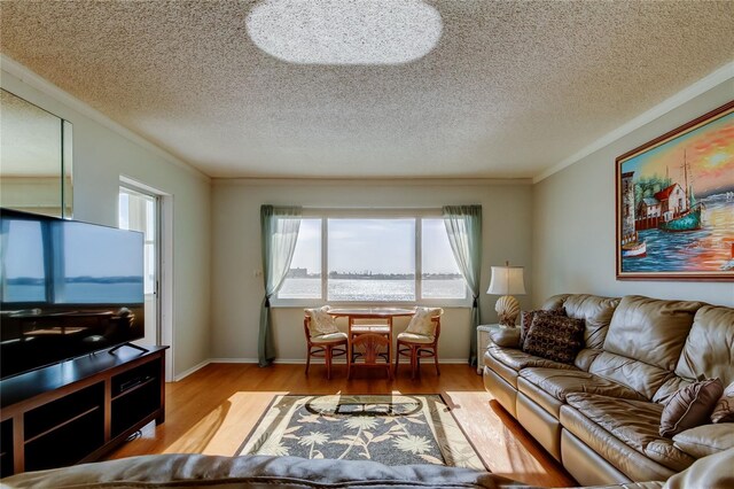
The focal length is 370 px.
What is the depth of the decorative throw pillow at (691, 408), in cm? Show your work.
Edge pixels: (660, 416), (723, 392)
Real size ≈ 31.8 cm
Size in the image = √((723 − 660)² + (416 − 392)²) = 67 px
Distance = focal length × real size ÷ size in the image = 370 × 31.8 ÷ 67 = 175.6 cm
